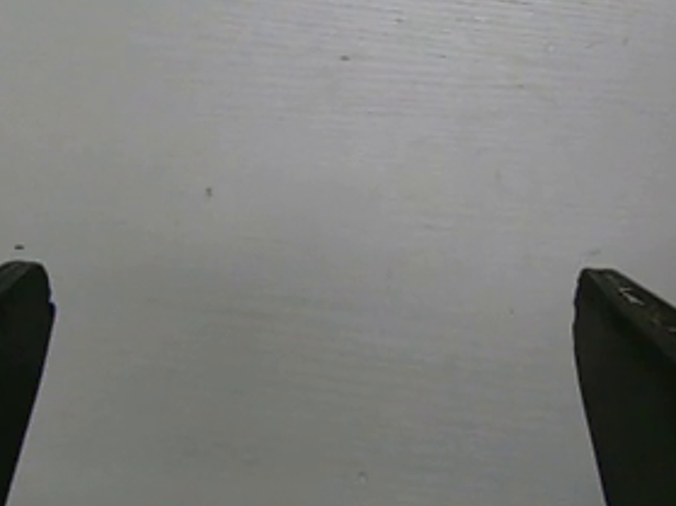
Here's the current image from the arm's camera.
depth of pixel column 107, row 240
Answer in a sentence.
From the viewpoint of this photo, pixel column 107, row 240 is 37 cm away.

From where this photo was taken, how far away is pixel column 502, row 274? Answer in a sentence.
Along the camera's viewing axis, pixel column 502, row 274 is 37 cm out.

How far does pixel column 308, row 158 lie from the point of view of this shot? Answer in a sentence.
The range from the camera to pixel column 308, row 158 is 37 cm.

Tell me the distance between the camera and pixel column 197, row 495. Answer in a sentence.
Seen from the camera, pixel column 197, row 495 lies at a depth of 37 cm.

What's the camera's distance to pixel column 221, row 502? Answer in a sentence.
Relative to the camera, pixel column 221, row 502 sits at a depth of 37 cm.

From this vantage point, how far off is pixel column 408, row 422? Answer in a sentence.
The depth of pixel column 408, row 422 is 37 cm.

Between pixel column 362, row 437 and pixel column 221, row 502, what's the distance? Answer in a sentence.
distance from pixel column 362, row 437 to pixel column 221, row 502 is roughly 6 cm

What's the depth of pixel column 362, row 437 in this frame? Answer in a sentence.
Pixel column 362, row 437 is at a depth of 37 cm.

